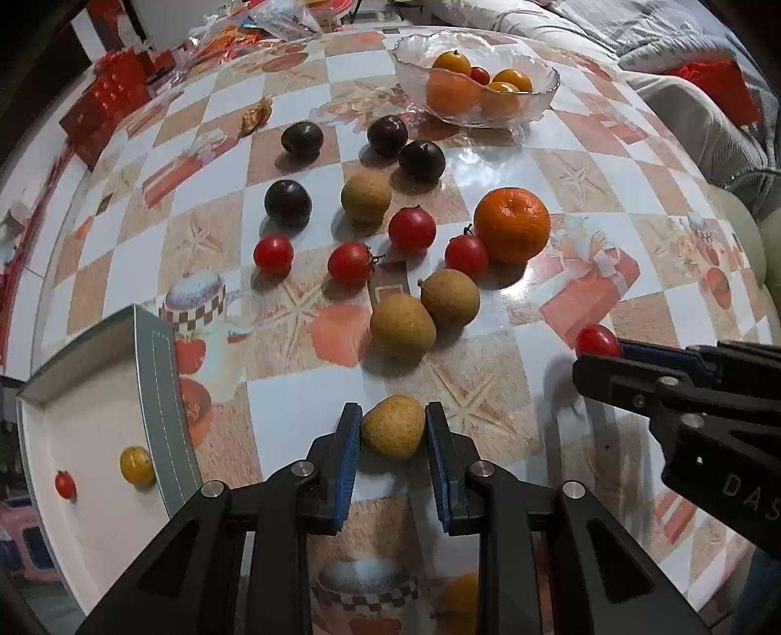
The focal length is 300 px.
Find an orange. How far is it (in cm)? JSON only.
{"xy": [511, 219], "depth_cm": 12.2}
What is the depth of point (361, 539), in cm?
11.4
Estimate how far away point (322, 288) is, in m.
0.146
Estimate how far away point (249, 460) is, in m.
0.123
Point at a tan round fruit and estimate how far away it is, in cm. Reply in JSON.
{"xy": [391, 428], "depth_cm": 10.4}
